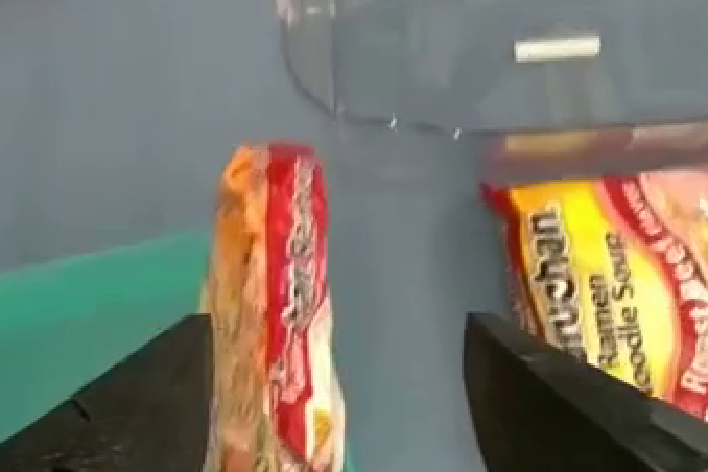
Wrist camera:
For the fingertips to be even with the orange-red Maruchan packet located at [650, 268], the arm must advance fifteen centimetres.
The horizontal offset in the image from the tool tip to the orange-red Maruchan packet located at [650, 268] is thirteen centimetres right.
